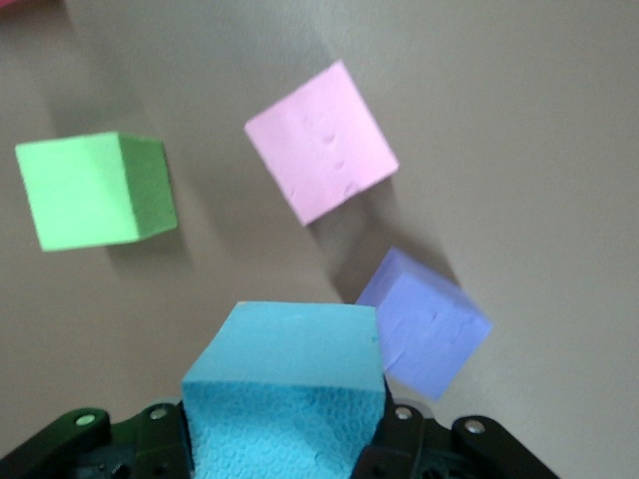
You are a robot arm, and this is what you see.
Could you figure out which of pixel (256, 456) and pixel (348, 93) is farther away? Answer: Pixel (348, 93).
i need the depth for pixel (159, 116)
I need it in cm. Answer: About 26.1 centimeters.
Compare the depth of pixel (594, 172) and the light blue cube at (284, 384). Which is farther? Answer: Pixel (594, 172).
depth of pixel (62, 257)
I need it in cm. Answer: About 28.8 centimeters.
